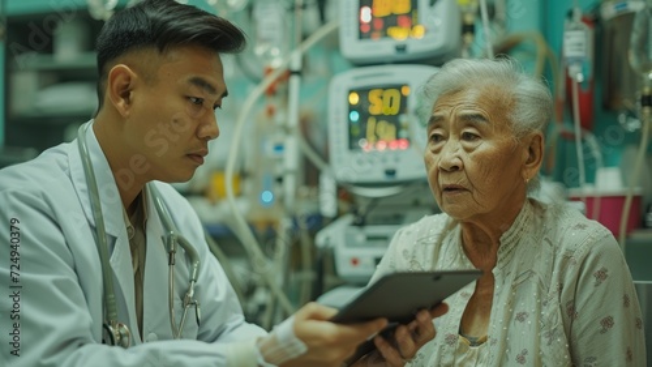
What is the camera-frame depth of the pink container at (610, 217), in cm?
234.8
